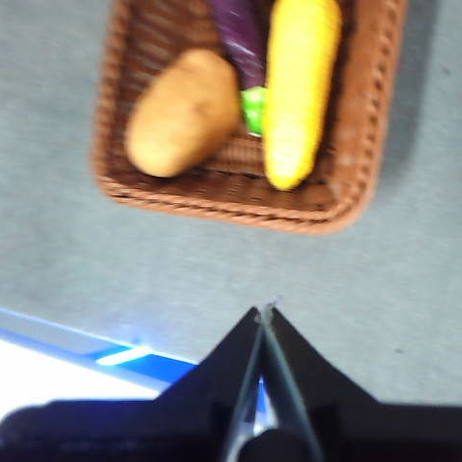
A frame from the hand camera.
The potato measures 6.1 centimeters across.
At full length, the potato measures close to 9.3 centimeters.
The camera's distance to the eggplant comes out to 29.8 centimeters.
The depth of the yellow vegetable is 28.5 centimeters.
